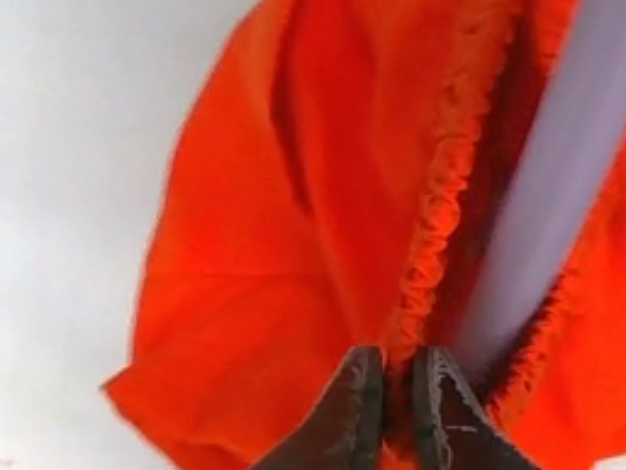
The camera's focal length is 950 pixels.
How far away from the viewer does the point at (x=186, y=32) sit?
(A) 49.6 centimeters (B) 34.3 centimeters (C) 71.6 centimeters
B
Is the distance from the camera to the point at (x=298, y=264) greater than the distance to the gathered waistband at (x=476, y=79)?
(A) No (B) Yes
B
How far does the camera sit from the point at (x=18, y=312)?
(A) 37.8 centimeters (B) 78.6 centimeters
A
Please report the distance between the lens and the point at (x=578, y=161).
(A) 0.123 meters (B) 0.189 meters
A
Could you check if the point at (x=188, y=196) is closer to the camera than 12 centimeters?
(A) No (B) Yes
A
